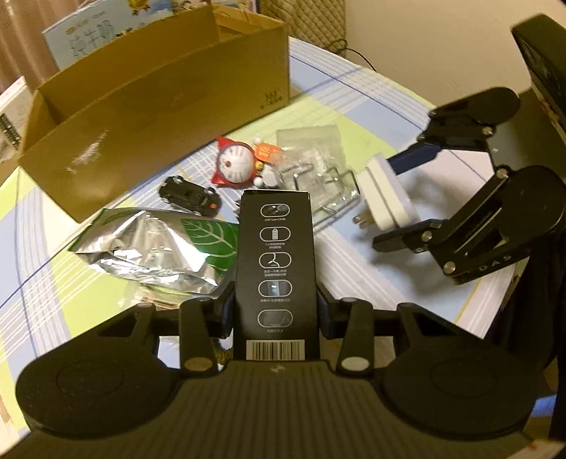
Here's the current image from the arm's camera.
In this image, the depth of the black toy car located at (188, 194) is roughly 26.2 cm.
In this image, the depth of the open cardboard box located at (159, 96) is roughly 22.3 cm.
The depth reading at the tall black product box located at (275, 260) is 13.6 cm.
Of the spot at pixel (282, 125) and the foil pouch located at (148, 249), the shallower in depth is the foil pouch located at (148, 249).
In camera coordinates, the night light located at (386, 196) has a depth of 17.1 cm.
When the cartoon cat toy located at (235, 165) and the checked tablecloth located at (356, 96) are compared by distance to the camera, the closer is the cartoon cat toy.
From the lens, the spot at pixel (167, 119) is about 25.2 cm away.
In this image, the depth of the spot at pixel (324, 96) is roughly 37.1 cm.
